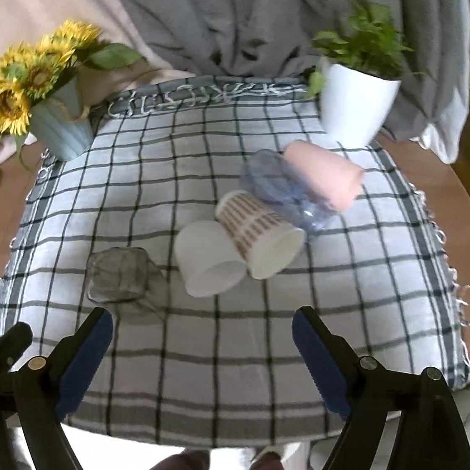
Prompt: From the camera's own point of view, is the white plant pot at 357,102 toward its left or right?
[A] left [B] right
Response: B

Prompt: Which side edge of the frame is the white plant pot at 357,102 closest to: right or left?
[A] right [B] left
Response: A

